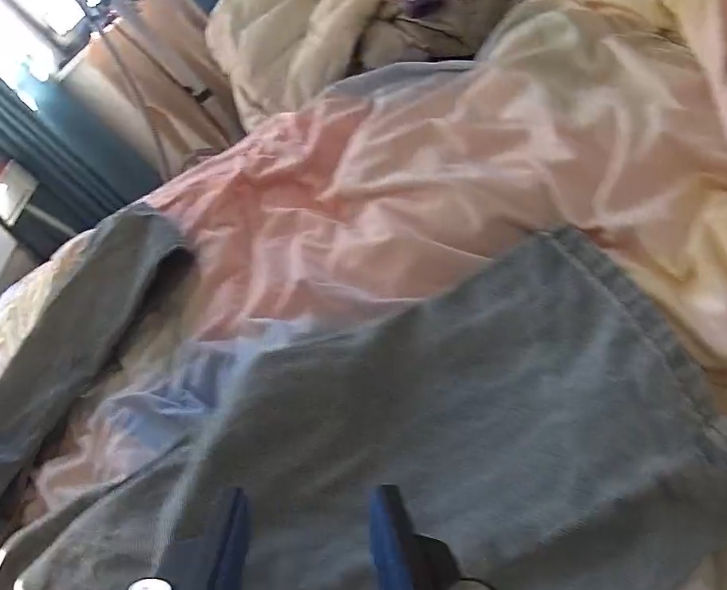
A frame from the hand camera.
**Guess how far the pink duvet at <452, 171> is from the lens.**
36.0 cm, roughly.

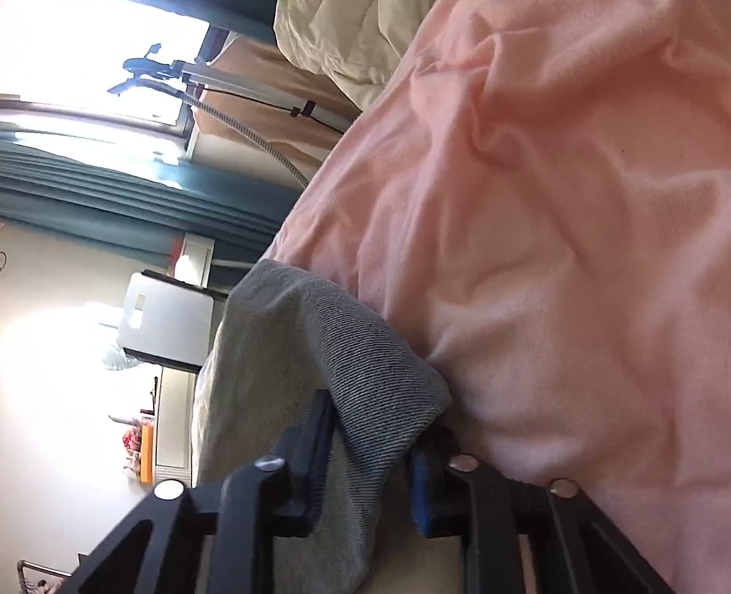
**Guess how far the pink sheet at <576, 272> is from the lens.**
8.0 cm, roughly.

